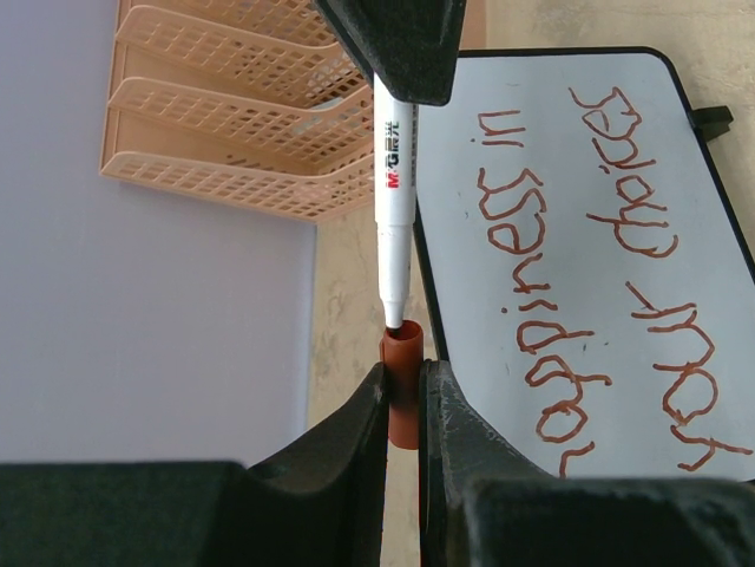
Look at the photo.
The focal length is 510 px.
<question>Before I go further, how long is the white marker at (x=392, y=111), in centimeters?</question>
<answer>~5.8 cm</answer>
<question>I'm trying to tell which is farther from the camera, the white marker at (x=392, y=111) or the whiteboard at (x=617, y=354).</question>
<answer>the whiteboard</answer>
